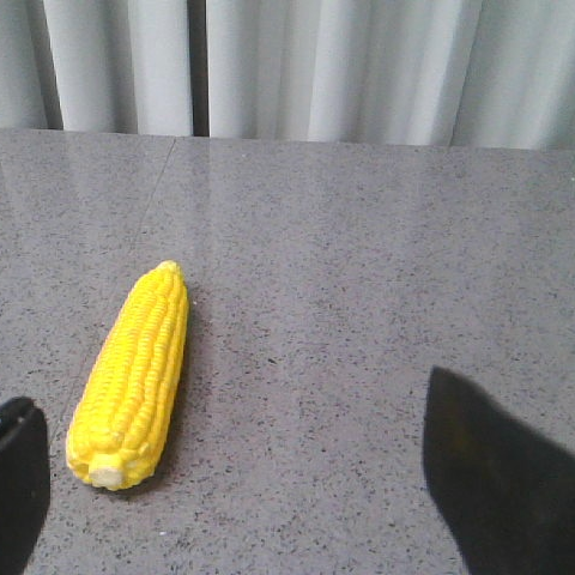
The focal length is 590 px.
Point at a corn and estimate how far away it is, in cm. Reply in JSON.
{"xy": [119, 428], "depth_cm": 28.9}
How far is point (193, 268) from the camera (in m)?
0.476
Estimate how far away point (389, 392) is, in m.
0.369
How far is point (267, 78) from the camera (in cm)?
66.7
